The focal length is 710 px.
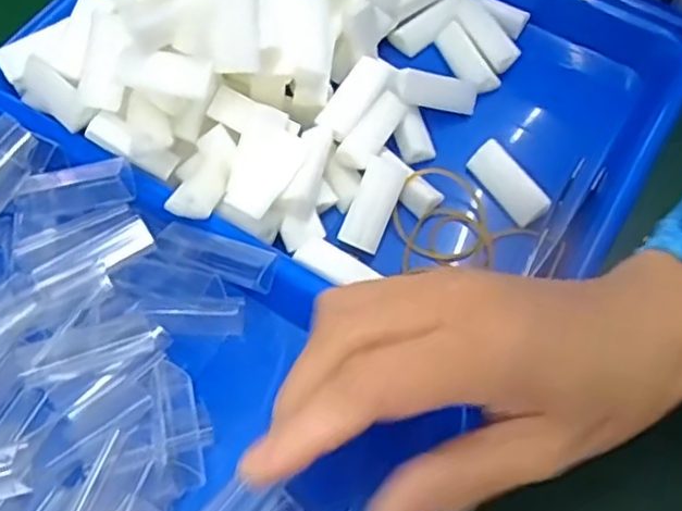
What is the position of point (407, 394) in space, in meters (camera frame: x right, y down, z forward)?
(0.019, 0.040, 0.213)

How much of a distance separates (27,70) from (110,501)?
8.69 inches

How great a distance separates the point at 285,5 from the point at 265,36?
2.5cm

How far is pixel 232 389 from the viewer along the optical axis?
33.0 centimetres

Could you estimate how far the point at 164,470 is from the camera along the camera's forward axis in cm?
29.6

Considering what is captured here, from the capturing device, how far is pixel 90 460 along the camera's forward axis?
0.293 meters

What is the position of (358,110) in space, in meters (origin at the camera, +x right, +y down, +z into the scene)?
(0.008, -0.075, 0.361)

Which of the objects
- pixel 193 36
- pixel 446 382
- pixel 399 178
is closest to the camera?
pixel 446 382

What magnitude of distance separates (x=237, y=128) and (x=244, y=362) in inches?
4.56

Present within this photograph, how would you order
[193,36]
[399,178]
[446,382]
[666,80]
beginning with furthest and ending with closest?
[666,80] → [399,178] → [193,36] → [446,382]

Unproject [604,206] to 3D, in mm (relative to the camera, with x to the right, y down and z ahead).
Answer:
(136, -26, 372)

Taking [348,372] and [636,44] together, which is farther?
[636,44]

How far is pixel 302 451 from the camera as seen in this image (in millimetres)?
213

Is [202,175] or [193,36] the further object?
[202,175]

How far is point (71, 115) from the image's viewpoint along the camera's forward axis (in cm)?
35.2

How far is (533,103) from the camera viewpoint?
1.326 ft

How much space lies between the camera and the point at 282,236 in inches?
13.87

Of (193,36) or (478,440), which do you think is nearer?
(478,440)

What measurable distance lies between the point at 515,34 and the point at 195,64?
20.2 cm

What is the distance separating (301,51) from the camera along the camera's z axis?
33.3 centimetres

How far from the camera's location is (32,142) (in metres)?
0.350

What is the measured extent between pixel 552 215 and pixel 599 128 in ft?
0.222

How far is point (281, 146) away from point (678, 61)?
23.0 cm
